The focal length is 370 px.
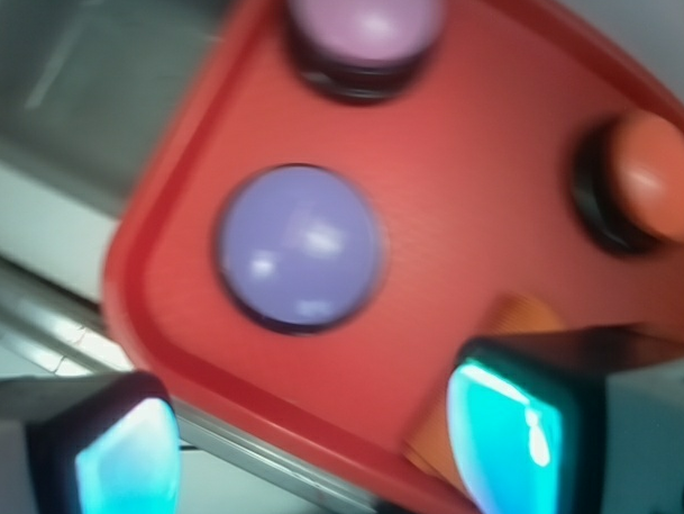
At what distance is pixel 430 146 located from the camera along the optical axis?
21.2 cm

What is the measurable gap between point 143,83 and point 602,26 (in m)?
0.285

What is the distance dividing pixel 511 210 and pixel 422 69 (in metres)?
0.096

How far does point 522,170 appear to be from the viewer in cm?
21.8

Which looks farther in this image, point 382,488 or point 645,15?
point 645,15

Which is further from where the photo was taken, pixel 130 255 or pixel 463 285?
pixel 463 285

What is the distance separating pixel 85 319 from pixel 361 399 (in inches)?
5.83

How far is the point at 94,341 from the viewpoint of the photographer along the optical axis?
0.558 ft

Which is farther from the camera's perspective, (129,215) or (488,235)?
(488,235)

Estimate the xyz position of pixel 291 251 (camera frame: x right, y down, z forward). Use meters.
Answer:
(-0.022, -0.002, 0.160)

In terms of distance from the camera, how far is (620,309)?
0.220 meters

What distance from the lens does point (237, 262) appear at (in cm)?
16.0

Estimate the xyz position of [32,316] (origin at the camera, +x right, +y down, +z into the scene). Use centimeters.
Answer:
(-16.1, 3.1, 17.4)

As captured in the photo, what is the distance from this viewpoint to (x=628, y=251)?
21.6 cm

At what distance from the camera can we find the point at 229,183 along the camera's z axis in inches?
7.65

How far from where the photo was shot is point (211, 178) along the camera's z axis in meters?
0.193

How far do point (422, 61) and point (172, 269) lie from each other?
0.577 ft

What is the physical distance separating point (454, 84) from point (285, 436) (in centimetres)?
21.3

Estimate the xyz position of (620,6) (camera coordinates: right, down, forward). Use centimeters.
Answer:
(18.2, -16.2, 22.2)

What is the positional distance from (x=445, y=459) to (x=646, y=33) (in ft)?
0.968

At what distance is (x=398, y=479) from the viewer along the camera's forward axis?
7.14 inches
